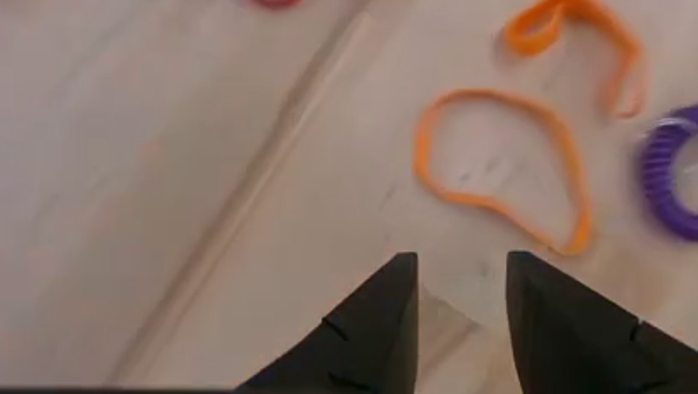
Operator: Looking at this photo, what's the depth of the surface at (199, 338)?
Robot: 0.178 m.
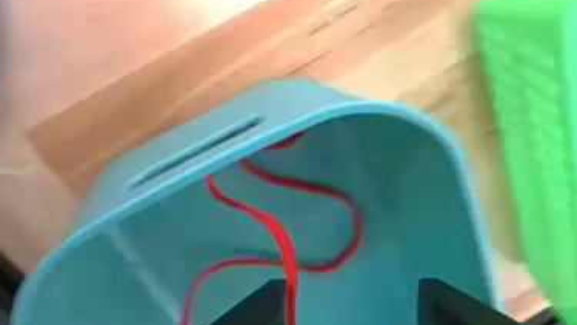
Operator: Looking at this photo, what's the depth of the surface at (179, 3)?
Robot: 0.141 m.
